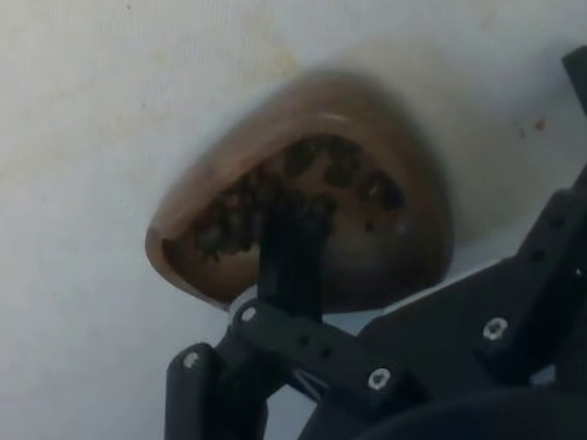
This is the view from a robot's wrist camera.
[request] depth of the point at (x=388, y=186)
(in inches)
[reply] 10.5 inches.
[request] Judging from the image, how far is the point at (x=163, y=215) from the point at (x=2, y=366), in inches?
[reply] 4.8 inches.
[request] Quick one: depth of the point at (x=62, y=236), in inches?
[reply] 11.9 inches.
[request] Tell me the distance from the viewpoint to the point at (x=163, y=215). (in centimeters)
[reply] 27.1 centimeters.
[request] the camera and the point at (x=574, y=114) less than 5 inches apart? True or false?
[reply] False.
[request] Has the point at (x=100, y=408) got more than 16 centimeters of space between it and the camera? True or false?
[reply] True.
